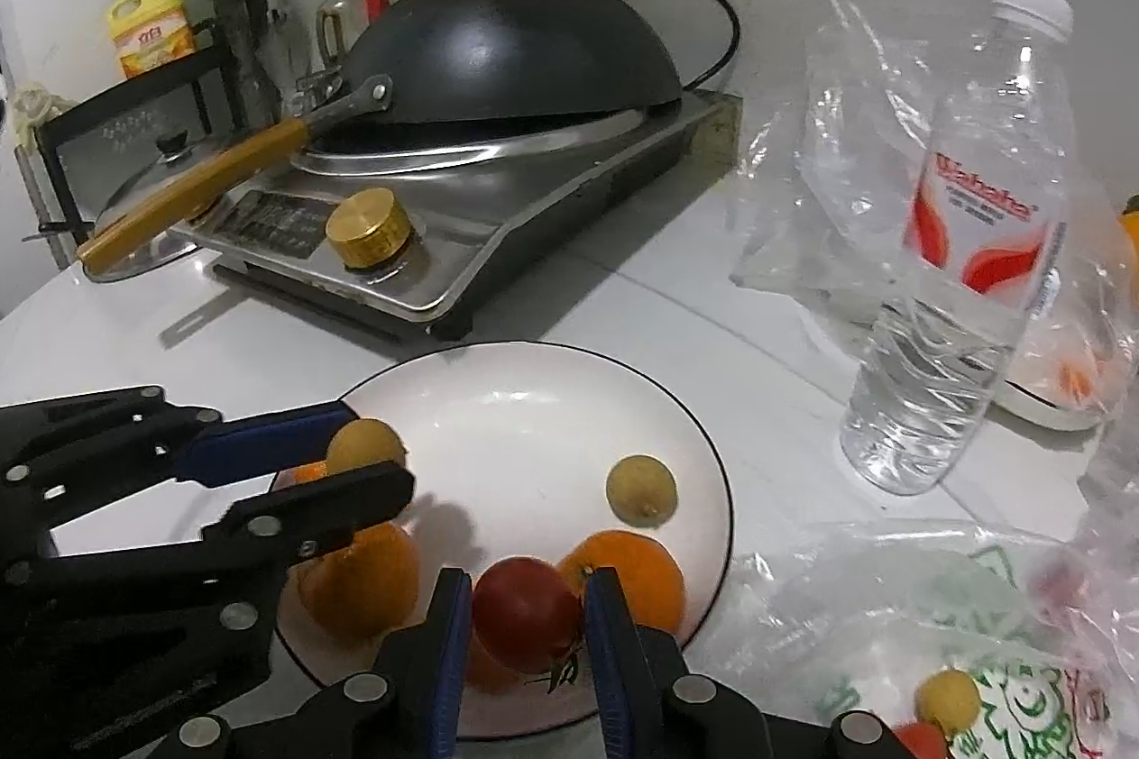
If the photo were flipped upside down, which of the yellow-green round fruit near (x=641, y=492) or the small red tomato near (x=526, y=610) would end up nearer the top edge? the small red tomato
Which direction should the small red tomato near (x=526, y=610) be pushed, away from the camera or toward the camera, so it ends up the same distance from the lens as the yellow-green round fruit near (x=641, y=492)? away from the camera
